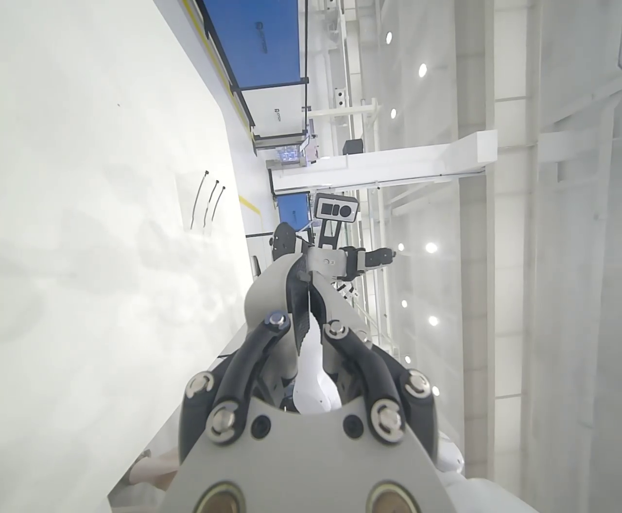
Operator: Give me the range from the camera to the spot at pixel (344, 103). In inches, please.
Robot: 162.0 in.
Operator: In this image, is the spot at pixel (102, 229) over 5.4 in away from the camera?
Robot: Yep.
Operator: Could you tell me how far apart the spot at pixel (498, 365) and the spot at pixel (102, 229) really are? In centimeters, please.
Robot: 352.9 cm.
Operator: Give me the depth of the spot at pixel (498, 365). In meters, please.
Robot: 2.506 m.
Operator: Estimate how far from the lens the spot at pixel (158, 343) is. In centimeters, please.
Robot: 27.8 cm.
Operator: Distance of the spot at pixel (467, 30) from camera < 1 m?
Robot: Nope.
